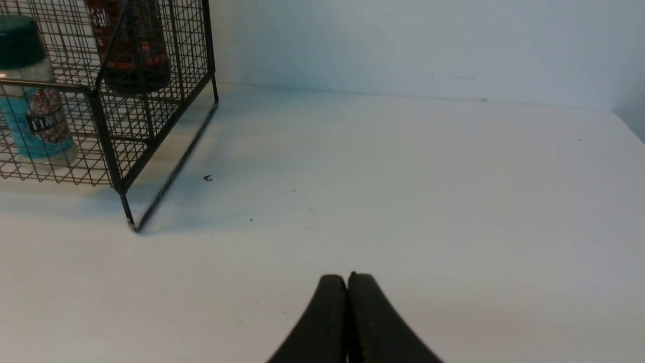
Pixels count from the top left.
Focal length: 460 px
**Is the distance from the camera to the surface at (301,92) smaller than the distance from the camera to the surface at (307,247)? Yes or no?**
No

**Is the surface at (465,233) farther from the camera than the surface at (167,52), or is it the other way around?**
The surface at (167,52)

**What depth does the camera see the surface at (128,222) at? No need to be exact. Say it as you would aloud.**
Thirty-six centimetres

**Depth of the surface at (385,20) from the viewer? No need to be exact. Say it as you would aloud.**
Fifty-four centimetres

**In the actual world, the surface at (465,233) is how far from the surface at (385,20)? No need to be exact. Say it as you would aloud.**
Twenty-nine centimetres

**how far apart the surface at (301,92) and the surface at (167,52)
No need to be exact. Say it as you would aloud.**
Seventeen centimetres

**How far away from the viewer does the surface at (565,155) sit? No need to be exact. Say it as you would aloud.**
Forty-nine centimetres

**I'd like to know the distance between the surface at (128,222) and the surface at (565,155). No need to be exact. Say it as you would aloud.**
Forty-three centimetres

